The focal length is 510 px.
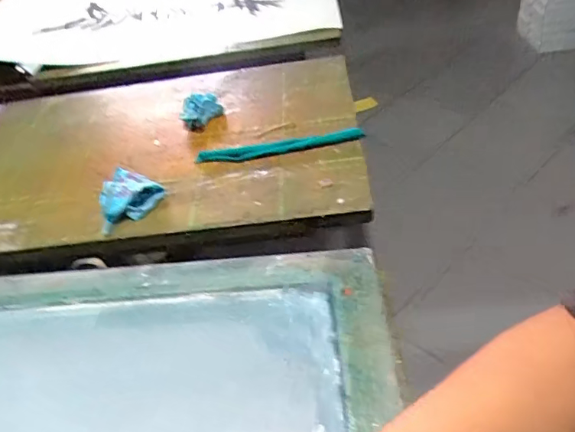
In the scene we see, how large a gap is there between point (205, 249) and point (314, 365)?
245 mm

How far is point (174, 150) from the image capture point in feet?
2.23

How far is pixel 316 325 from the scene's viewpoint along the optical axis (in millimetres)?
390

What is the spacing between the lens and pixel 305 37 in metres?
0.92

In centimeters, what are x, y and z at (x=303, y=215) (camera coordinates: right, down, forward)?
(1.7, 0.0, 54.0)

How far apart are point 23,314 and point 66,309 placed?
3.7cm

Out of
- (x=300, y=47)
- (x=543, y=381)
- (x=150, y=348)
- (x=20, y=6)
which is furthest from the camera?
(x=20, y=6)

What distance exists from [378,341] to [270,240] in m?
0.22

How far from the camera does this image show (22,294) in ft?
1.45

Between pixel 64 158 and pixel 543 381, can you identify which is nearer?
pixel 543 381

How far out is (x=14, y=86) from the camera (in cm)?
98.8

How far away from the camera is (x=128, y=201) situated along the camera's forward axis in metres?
0.58

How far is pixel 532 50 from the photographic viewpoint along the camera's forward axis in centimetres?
244.1

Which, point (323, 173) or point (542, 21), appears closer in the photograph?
point (323, 173)

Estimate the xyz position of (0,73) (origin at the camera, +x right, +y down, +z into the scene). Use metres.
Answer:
(-0.553, -0.273, 0.982)

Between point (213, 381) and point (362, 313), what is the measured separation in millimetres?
123

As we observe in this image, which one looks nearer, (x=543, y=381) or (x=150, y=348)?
(x=543, y=381)

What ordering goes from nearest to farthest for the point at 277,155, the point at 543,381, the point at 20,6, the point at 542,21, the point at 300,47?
the point at 543,381 < the point at 277,155 < the point at 300,47 < the point at 20,6 < the point at 542,21

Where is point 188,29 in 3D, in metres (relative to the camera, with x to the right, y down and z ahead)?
(-0.233, -0.439, 1.197)

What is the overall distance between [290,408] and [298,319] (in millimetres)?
73

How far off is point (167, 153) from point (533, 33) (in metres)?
2.23

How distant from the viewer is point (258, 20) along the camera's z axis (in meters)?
1.14

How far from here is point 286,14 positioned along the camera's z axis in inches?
43.18
